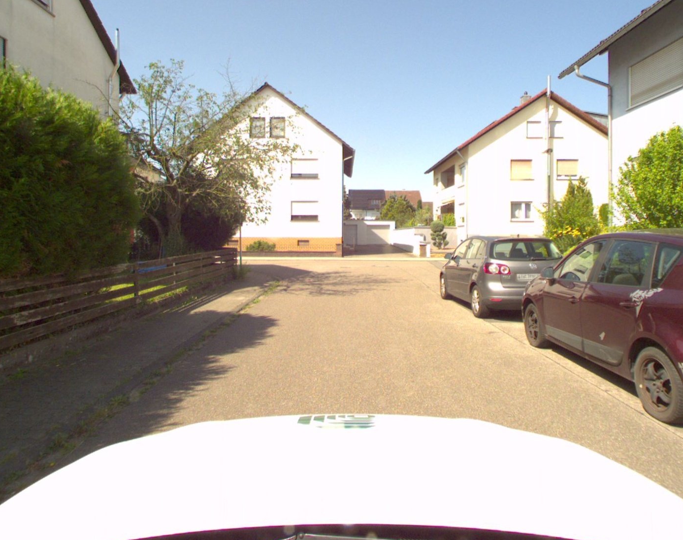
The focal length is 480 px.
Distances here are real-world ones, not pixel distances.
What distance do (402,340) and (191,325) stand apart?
364 cm

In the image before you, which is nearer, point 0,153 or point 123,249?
point 0,153

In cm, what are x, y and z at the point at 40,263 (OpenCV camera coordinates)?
(-371, -9, 579)

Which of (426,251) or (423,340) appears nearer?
(423,340)

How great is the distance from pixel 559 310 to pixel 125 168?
6.35 m

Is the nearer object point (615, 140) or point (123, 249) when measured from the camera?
point (123, 249)

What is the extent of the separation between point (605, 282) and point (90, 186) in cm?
638

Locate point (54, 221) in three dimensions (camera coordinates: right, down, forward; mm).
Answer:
(-3418, -577, 5566)

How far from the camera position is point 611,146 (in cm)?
1542

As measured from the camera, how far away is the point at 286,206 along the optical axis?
1252 inches

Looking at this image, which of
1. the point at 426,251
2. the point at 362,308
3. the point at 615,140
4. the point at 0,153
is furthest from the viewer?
the point at 426,251

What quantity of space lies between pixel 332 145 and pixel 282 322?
80.9 feet

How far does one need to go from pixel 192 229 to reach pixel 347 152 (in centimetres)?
1804

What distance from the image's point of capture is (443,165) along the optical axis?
1563 inches

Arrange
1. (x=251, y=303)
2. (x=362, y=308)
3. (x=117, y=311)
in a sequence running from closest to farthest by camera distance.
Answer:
(x=117, y=311)
(x=362, y=308)
(x=251, y=303)

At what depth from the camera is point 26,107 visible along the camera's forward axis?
4.88 m

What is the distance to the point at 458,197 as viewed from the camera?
3464 centimetres

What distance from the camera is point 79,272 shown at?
21.6 ft

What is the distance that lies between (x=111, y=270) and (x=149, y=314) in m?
1.70

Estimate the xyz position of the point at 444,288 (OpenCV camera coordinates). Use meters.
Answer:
(2.48, 0.43, 11.73)

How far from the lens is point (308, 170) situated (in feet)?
104

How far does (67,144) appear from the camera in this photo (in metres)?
5.58

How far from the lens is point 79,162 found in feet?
19.1
